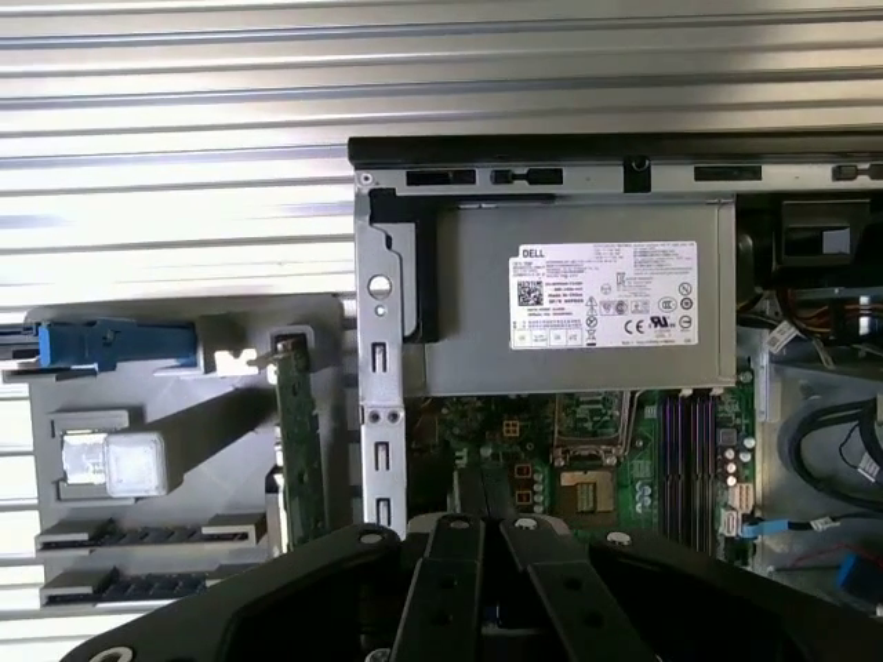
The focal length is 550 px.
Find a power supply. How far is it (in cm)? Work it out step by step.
Location: (593, 312)
Endpoints: (438, 301), (732, 292)
Apparent size = √((732 - 438)² + (301 - 292)²) = 294 px
True size ≈ 12.2 cm
Depth = focal length × true size / apparent size = 550 × 12.2 / 294 = 22.8 cm
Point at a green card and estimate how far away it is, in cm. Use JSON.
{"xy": [297, 442], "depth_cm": 31.8}
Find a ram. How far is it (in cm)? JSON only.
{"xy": [145, 531], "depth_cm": 36.6}
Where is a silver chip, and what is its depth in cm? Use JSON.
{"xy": [119, 461], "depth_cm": 23.6}
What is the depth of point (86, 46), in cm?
36.7
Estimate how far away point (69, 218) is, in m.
0.373
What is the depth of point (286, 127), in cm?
37.0
